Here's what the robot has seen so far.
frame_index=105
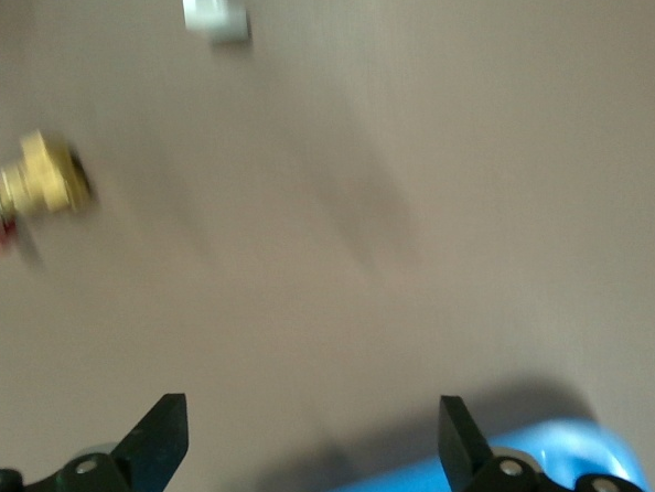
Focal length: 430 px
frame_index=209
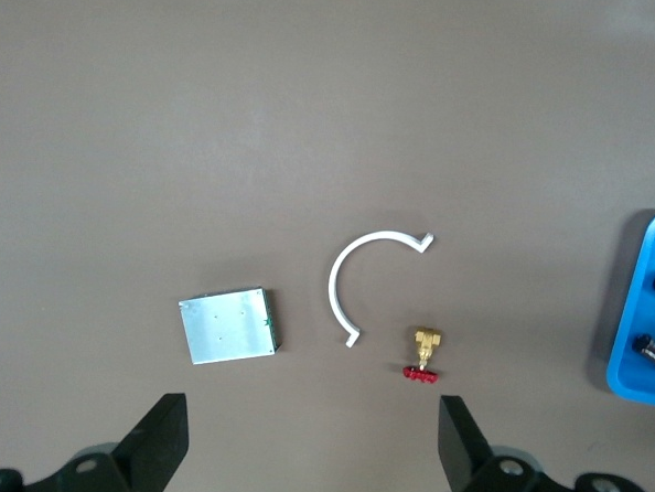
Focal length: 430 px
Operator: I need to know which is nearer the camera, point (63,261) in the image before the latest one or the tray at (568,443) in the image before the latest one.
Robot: tray at (568,443) in the image before the latest one
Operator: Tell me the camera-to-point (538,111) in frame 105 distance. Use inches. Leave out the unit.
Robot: 9
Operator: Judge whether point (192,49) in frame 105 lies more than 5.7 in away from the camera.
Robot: Yes.
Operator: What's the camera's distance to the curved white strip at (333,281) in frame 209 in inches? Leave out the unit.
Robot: 24
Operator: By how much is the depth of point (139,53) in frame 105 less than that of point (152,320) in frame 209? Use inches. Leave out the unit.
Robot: 17
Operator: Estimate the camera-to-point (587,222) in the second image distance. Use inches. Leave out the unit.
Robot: 23
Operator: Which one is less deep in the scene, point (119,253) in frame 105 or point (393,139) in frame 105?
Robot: point (393,139) in frame 105
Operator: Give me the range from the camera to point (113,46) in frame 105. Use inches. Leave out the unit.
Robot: 10
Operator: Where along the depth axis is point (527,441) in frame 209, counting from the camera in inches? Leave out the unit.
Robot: 24
